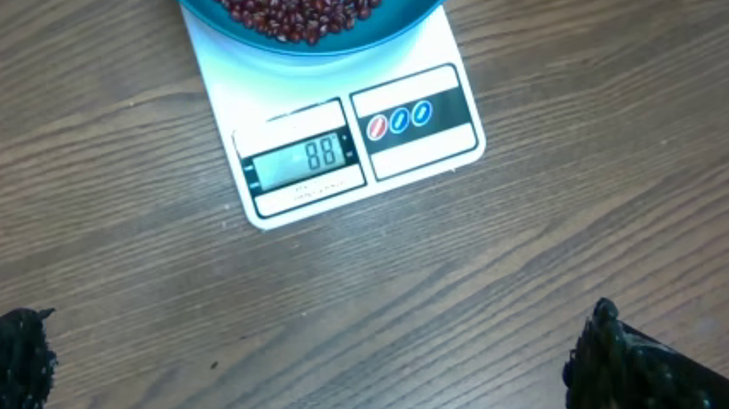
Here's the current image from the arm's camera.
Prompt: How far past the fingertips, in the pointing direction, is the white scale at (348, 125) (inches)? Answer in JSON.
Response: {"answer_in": 9.2}

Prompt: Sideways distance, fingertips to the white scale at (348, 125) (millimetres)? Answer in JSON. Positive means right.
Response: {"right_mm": 16}

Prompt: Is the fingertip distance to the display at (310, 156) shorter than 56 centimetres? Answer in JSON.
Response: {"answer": true}

